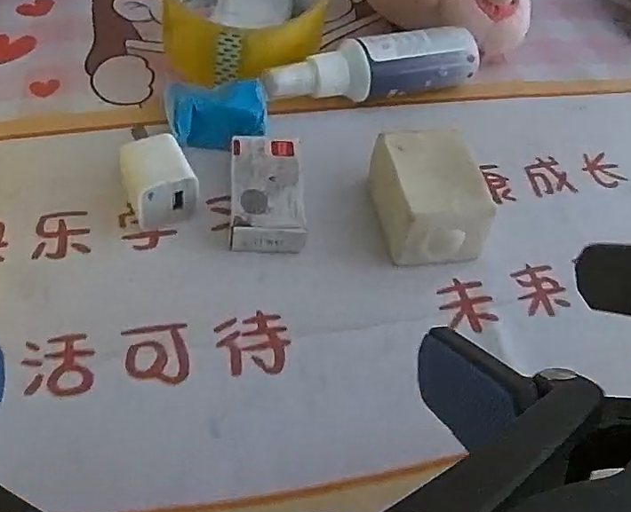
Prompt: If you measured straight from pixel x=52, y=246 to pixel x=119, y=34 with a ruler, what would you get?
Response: 16.1 cm

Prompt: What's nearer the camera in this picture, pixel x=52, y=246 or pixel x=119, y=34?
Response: Pixel x=52, y=246

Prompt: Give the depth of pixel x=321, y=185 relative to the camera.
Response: 29.9 cm

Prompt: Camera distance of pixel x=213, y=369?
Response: 23.4 cm

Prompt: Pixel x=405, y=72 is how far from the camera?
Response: 32.6 cm

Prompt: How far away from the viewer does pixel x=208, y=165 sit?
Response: 29.8 cm

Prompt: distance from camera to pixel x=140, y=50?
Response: 35.0 cm

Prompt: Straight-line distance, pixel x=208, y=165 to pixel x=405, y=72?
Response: 11.2 cm

